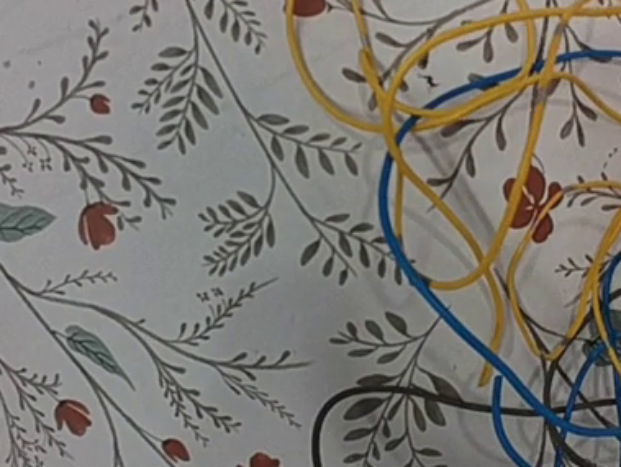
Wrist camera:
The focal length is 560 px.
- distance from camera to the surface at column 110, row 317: 14.4 centimeters
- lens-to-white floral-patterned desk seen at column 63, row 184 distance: 14.3 centimeters
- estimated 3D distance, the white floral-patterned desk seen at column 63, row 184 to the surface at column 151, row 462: 8.2 centimeters
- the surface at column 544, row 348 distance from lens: 14.1 centimeters
